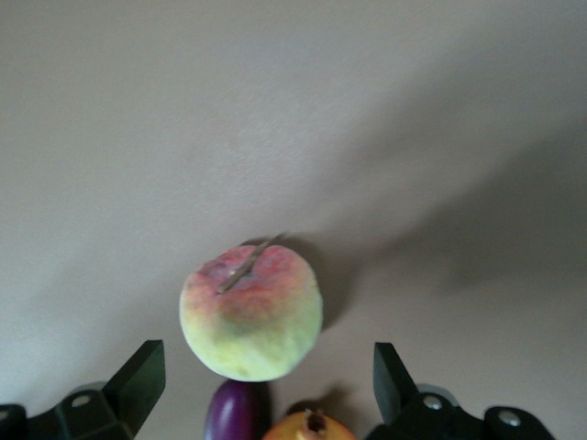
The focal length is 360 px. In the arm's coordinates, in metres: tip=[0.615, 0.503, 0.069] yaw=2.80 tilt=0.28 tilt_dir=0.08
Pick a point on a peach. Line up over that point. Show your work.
Peach: at (250, 313)
Going straight down, the gripper lands at: (280, 335)
Offset right in the image ≈ -0.015 m
Offset up in the image ≈ 0.010 m
Image right, in the arm's axes = (cos(yaw), sin(yaw)) = (cos(2.80), sin(2.80)) = (-0.942, 0.335)
Image up, in the arm's axes = (-sin(yaw), cos(yaw)) = (-0.335, -0.942)
Move = offset right × image right + offset up × image up = -0.015 × (-0.942, 0.335) + 0.010 × (-0.335, -0.942) = (0.011, -0.014) m
New position = tip + move = (0.615, 0.503) + (0.011, -0.014) = (0.626, 0.489) m
Distance to move = √(0.011² + (-0.014)²) = 0.018 m
Lined up before the move (within 0.02 m)? 0.018 < 0.02, so yes
